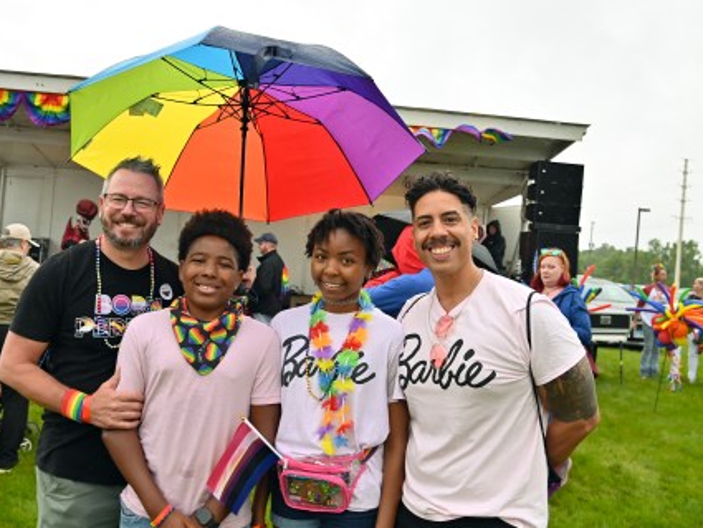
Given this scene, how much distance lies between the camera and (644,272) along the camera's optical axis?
79.5 m

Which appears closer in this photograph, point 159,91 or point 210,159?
point 159,91

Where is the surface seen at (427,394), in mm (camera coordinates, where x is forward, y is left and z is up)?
(1634, -208, -362)

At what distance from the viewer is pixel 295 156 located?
2.91 metres

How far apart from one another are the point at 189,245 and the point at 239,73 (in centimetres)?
88

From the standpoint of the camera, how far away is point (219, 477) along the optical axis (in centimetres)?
158

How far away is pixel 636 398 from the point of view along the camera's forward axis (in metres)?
8.54

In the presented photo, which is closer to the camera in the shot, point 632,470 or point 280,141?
point 280,141

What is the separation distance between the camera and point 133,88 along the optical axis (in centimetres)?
216

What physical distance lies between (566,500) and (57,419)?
13.0 feet

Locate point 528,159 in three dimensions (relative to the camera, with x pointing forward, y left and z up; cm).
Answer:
(1008, -296, 176)

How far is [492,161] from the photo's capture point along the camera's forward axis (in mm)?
10722

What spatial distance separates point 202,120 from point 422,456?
1985mm

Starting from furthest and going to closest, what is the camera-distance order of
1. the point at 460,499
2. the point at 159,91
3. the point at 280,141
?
the point at 280,141 > the point at 159,91 > the point at 460,499

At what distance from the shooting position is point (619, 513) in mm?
4324

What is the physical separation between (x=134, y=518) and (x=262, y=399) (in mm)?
494

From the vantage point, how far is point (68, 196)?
11681 mm

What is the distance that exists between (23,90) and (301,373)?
8.35 m

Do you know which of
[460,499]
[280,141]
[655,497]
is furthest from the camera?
[655,497]

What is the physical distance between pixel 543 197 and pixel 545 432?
27.3 ft

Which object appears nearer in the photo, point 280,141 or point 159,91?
point 159,91

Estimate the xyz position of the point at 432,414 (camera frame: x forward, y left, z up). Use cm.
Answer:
(163, -22, -42)

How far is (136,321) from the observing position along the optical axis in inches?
64.4
